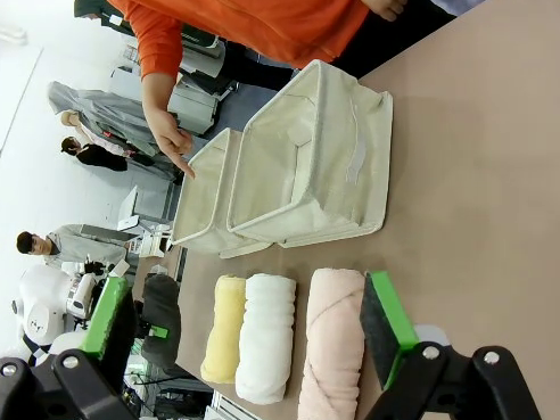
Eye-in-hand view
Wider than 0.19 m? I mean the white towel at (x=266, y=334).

No

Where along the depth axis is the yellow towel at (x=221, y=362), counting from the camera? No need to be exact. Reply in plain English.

Its depth is about 0.72 m.

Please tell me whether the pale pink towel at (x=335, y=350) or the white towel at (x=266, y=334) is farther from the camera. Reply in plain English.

It's the white towel.

